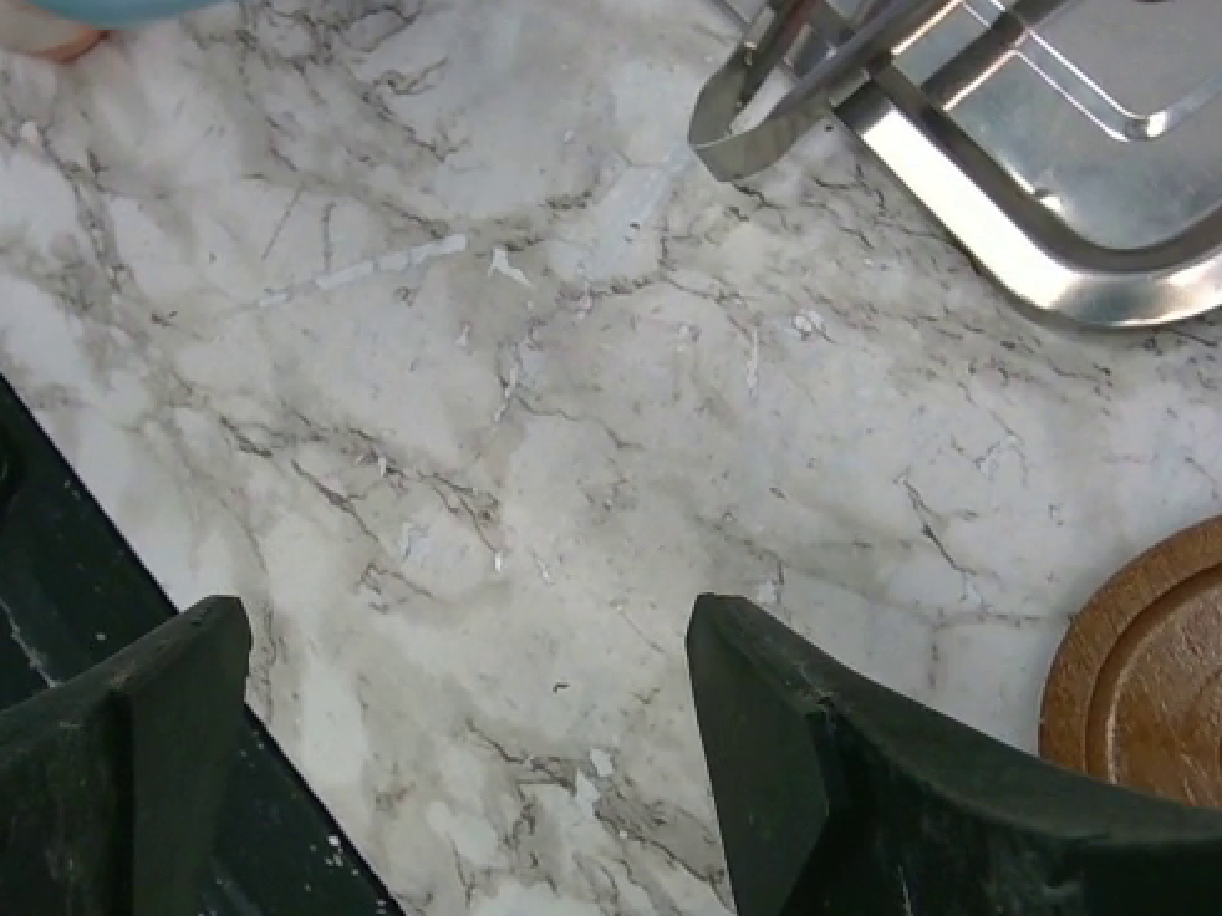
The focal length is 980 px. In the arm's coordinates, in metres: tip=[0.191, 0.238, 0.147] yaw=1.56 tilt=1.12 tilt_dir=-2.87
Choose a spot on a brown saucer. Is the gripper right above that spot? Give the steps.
Brown saucer: at (1173, 698)
Going straight down, the gripper lands at: (726, 627)
Offset right in the image ~ 0.100 m
Offset up in the image ~ -0.018 m
Image right, in the arm's axes = (cos(yaw), sin(yaw)) = (cos(1.56), sin(1.56)) = (0.011, 1.000)
Image up, in the arm's axes = (-sin(yaw), cos(yaw)) = (-1.000, 0.011)
Move = offset right * image right + offset up * image up = 0.100 * (0.011, 1.000) + (-0.018) * (-1.000, 0.011) = (0.019, 0.100) m
Target = tip + move = (0.191, 0.238) + (0.019, 0.100) = (0.210, 0.338) m
Length of the move = sqrt(0.019**2 + 0.100**2) = 0.102 m
Lined up (within 0.02 m)? 0.102 >= 0.02, so no
